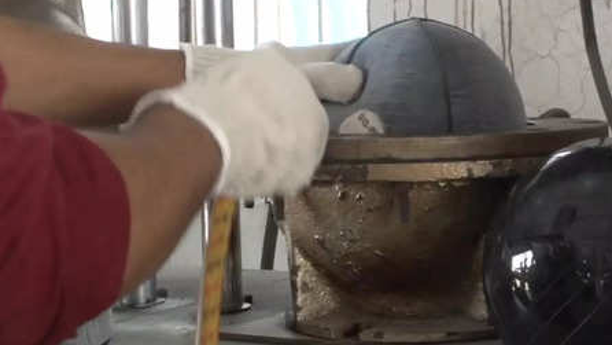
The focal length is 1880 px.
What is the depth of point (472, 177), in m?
1.95
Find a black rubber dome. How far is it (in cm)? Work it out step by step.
Location: (432, 83)
Opposite edges: (338, 59), (522, 99)
Span in pixels = sqrt((522 - 338)^2 + (99 - 59)^2) = 188 px
True span: about 20.0 cm
Depth = focal length * true span / span in pixels = 1880 * 20.0 / 188 = 200.0 cm
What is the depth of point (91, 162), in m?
1.30
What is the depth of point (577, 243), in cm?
177.5
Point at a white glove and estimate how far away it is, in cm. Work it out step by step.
Location: (254, 123)
Opposite edges: (194, 77), (316, 168)
Span in pixels = sqrt((316 - 194)^2 + (168 - 77)^2) = 152 px
True span: about 11.6 cm
Depth = focal length * true span / span in pixels = 1880 * 11.6 / 152 = 143.5 cm
